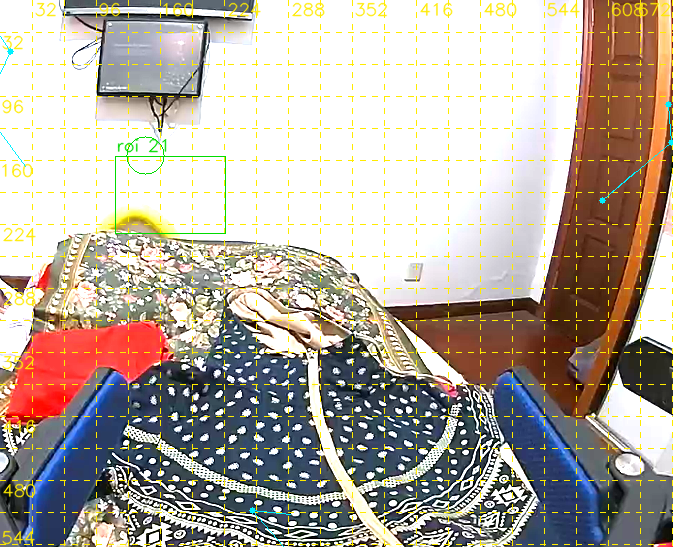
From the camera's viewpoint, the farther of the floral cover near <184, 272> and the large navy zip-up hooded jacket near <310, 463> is the floral cover.
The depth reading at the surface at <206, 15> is 1.32 metres.
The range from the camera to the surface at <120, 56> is 1.26 metres.
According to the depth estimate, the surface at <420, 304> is 2.18 metres from the camera.
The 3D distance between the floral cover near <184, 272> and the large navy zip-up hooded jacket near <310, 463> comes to 0.57 metres.
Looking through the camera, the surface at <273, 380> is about 0.59 metres away.
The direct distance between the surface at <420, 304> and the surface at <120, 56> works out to 1.76 metres.
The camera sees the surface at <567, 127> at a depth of 2.06 metres.
